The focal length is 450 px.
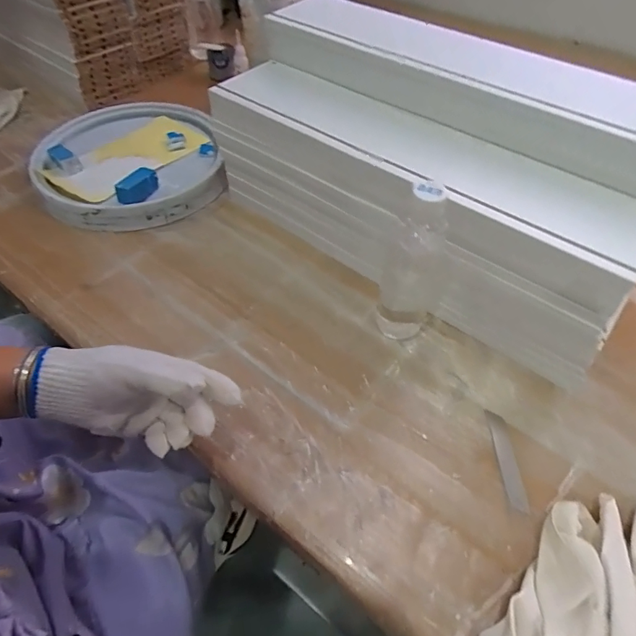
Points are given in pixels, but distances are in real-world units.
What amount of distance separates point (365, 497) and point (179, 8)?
871 millimetres

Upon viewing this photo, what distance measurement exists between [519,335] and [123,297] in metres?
0.462

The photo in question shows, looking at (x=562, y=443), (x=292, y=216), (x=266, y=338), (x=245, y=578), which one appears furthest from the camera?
(x=245, y=578)

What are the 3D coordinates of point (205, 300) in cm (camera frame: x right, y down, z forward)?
(-13.8, -2.1, 55.9)

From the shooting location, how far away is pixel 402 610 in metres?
0.368

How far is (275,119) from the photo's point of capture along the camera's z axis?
20.56 inches

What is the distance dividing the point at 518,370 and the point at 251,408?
0.959ft

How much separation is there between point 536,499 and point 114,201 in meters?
0.617

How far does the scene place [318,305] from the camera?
1.821ft

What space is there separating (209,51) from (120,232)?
0.490 metres

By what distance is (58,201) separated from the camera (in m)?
0.620

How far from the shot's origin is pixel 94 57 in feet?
2.539

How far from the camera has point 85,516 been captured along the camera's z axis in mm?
471

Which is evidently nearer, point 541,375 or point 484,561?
point 484,561

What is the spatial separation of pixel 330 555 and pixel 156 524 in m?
0.187

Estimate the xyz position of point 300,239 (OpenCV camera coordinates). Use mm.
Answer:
(-23, -107, 621)

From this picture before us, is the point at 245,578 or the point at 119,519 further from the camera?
the point at 245,578

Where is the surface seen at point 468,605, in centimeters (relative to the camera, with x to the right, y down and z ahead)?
(12.1, 23.1, 36.3)

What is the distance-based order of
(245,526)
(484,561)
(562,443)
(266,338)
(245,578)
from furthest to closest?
(245,578) > (245,526) > (266,338) > (562,443) > (484,561)

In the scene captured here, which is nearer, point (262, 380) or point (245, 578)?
point (262, 380)

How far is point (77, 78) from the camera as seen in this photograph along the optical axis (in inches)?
30.42

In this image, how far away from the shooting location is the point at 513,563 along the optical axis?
0.381 m

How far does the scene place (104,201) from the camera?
618mm
